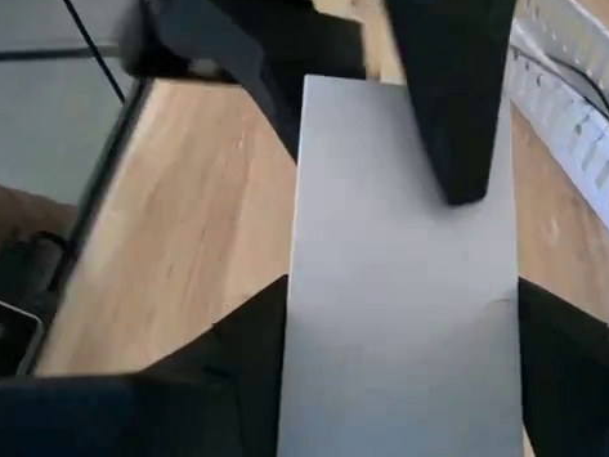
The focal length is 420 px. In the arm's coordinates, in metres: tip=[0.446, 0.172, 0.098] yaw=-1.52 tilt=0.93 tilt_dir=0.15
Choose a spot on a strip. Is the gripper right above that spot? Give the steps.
Strip: at (397, 263)
Where the gripper would land: (406, 296)
Offset right in the image ~ -0.001 m
Offset up in the image ~ -0.003 m
Image right, in the arm's axes = (cos(yaw), sin(yaw)) = (cos(-1.52), sin(-1.52)) = (0.051, -0.999)
Image up, in the arm's axes = (-sin(yaw), cos(yaw)) = (0.999, 0.051)
Move = offset right * image right + offset up * image up = -0.001 * (0.051, -0.999) + (-0.003) * (0.999, 0.051) = (-0.003, 0.001) m
Goal = tip + move = (0.446, 0.172) + (-0.003, 0.001) = (0.443, 0.173) m
Length of the move = sqrt((-0.003)**2 + 0.001**2) = 0.003 m
Lined up (within 0.02 m)? 0.003 < 0.02, so yes
